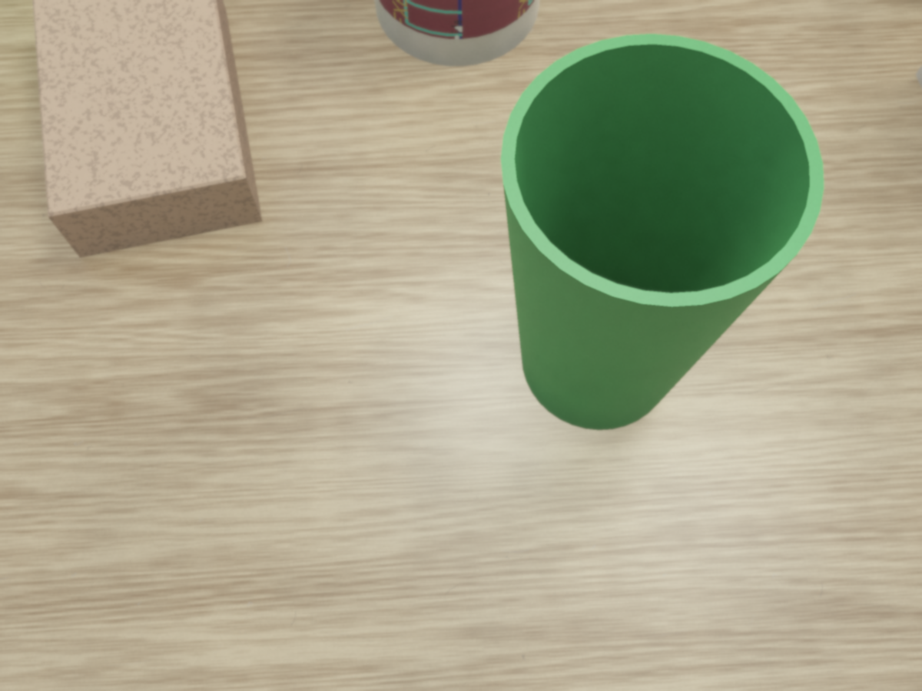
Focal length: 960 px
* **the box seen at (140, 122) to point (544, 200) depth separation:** 2 inches
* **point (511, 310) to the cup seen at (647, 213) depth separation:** 2 inches
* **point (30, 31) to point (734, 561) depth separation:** 3 inches
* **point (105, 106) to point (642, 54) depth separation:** 4 inches
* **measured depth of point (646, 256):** 11 inches
